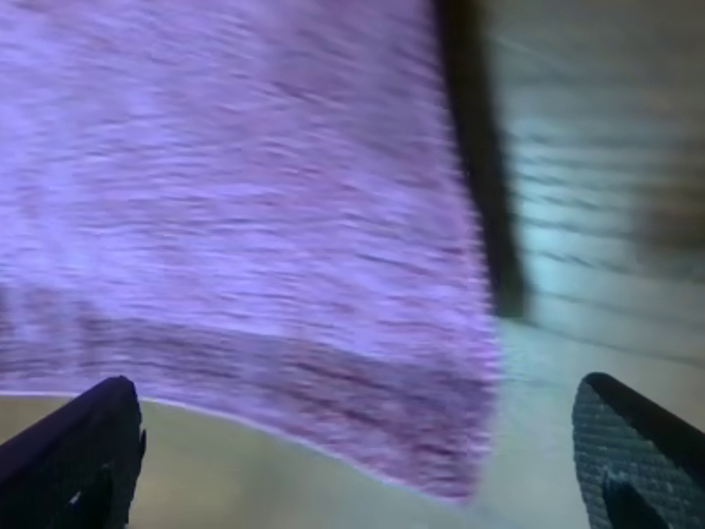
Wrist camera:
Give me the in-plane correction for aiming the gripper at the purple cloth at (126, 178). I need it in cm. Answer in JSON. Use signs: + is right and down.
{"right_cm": -5.9, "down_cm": -1.6}
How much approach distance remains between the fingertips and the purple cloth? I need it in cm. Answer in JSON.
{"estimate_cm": 6.7}
